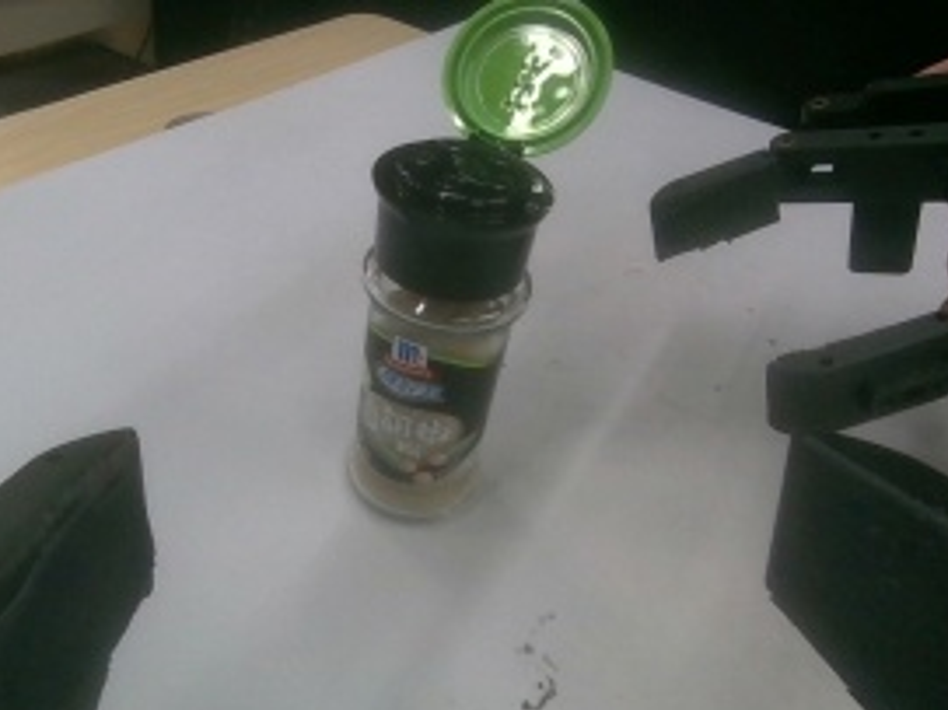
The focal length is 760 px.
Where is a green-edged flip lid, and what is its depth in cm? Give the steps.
Pixel: (526, 78)
Opposite edges: (446, 76), (610, 76)
Size in pixels = 610 - 446 = 164 px
Real size ≈ 4.0 cm
Distance = focal length * real size / size in pixels = 760 * 4.0 / 164 = 18.5 cm
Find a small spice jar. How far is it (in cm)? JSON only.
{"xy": [463, 197], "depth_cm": 16.1}
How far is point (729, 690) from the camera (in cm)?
20.2
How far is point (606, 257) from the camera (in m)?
0.35
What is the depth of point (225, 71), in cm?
50.2
